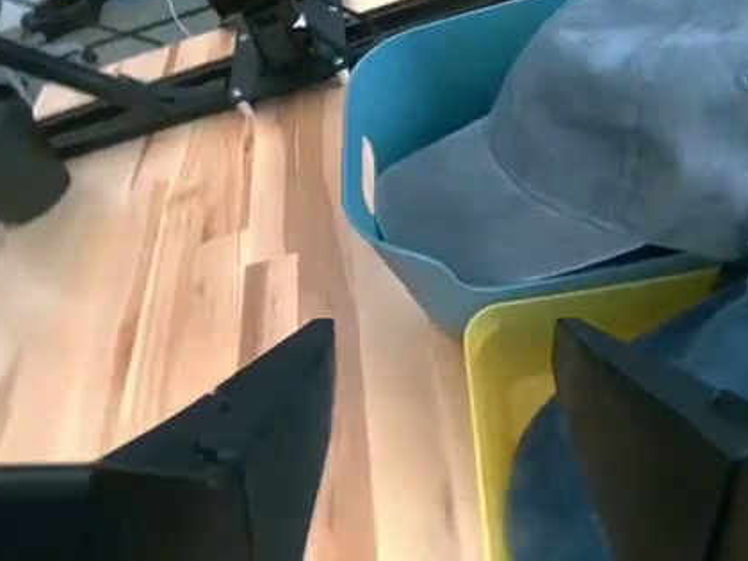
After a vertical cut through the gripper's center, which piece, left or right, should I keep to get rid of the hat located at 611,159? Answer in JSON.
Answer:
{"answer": "left"}
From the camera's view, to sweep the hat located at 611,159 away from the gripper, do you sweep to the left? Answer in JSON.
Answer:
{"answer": "no"}
